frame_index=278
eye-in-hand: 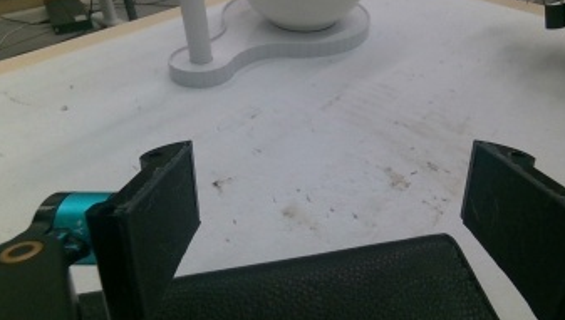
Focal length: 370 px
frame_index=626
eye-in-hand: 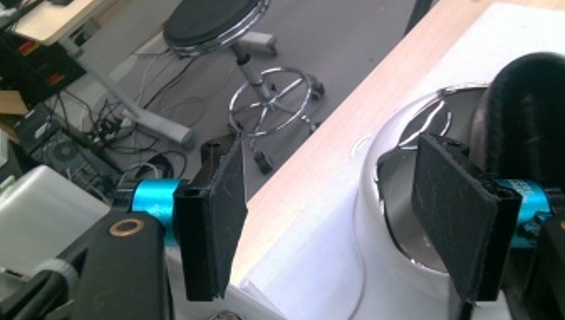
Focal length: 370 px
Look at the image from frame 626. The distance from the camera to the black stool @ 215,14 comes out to 37.4 in.
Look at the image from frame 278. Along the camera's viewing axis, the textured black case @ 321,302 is 6.2 in out.
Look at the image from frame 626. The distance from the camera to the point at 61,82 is 92.2 in.
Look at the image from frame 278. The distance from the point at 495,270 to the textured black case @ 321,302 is 4.0 in.
